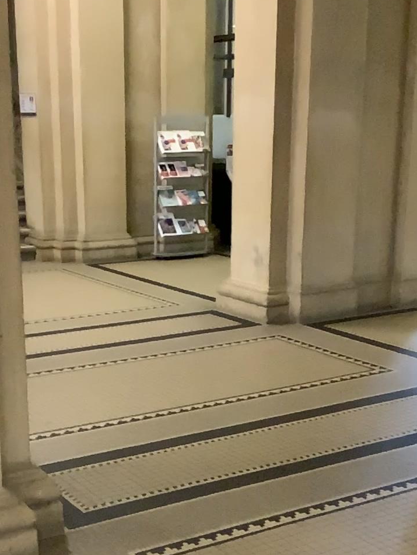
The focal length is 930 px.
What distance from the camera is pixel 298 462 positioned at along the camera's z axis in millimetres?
4383

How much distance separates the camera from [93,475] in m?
4.19

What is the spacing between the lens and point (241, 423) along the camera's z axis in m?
4.88

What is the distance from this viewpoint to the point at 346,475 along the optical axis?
4.23m

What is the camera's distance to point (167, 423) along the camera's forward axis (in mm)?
4861

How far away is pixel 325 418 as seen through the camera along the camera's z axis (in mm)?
4971
